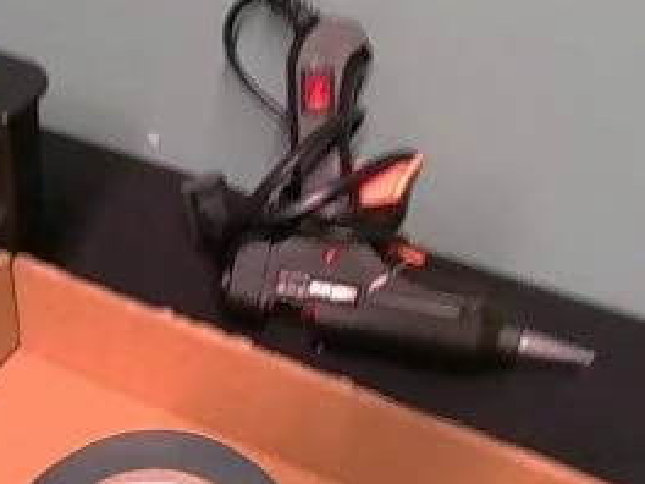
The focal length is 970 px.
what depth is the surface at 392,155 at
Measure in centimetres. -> Approximately 32.9 cm
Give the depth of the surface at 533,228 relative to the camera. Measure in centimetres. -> Approximately 36.0 cm
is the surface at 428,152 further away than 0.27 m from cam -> Yes
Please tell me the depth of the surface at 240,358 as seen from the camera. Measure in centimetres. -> Approximately 27.6 cm
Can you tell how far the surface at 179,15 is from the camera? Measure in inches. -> Approximately 14.2 in
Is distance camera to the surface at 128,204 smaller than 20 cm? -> No
